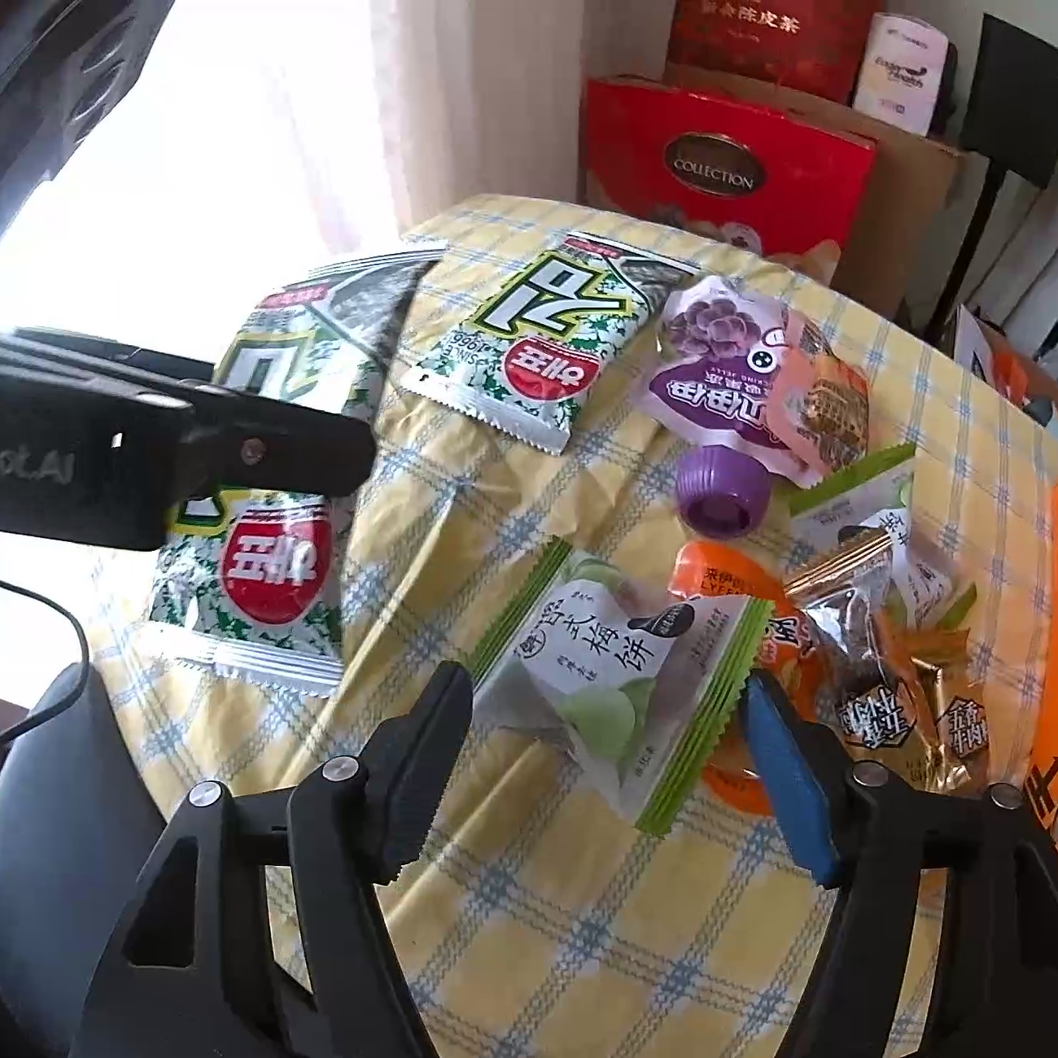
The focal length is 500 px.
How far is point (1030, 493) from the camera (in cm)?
19.1
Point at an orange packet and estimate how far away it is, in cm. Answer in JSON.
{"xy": [710, 567], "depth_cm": 15.4}
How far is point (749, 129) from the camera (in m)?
0.365
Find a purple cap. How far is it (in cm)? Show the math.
Pixel: (723, 487)
Edge pixels: (676, 492), (770, 492)
Size in pixels = 770 - 676 = 94 px
Real size ~ 3.0 cm
Depth = focal length * real size / size in pixels = 500 * 3.0 / 94 = 16.0 cm
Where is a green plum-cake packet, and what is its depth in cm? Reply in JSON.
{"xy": [610, 670], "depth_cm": 11.3}
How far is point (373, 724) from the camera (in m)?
0.130
